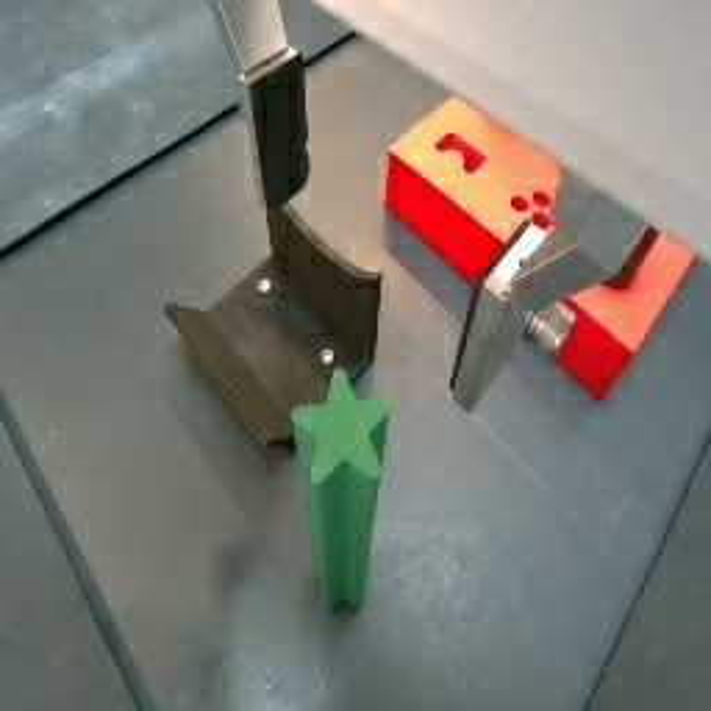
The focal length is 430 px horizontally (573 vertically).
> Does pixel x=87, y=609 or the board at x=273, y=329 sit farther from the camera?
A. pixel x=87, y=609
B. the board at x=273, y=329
B. the board at x=273, y=329
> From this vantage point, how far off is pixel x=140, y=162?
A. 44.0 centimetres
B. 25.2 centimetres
A. 44.0 centimetres
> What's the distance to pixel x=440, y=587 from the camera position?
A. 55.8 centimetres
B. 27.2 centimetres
B. 27.2 centimetres
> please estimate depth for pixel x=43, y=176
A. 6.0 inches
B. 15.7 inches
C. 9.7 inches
B. 15.7 inches
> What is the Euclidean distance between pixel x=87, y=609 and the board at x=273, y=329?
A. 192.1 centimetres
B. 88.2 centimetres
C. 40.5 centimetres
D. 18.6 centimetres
D. 18.6 centimetres
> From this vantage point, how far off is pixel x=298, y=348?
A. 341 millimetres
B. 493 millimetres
A. 341 millimetres
